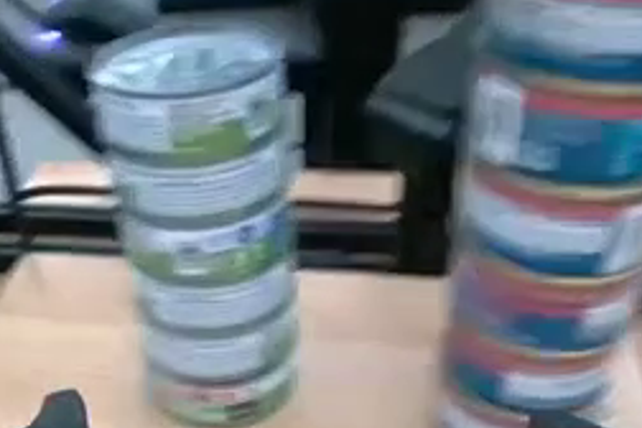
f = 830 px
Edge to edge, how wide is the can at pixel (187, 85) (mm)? 80mm
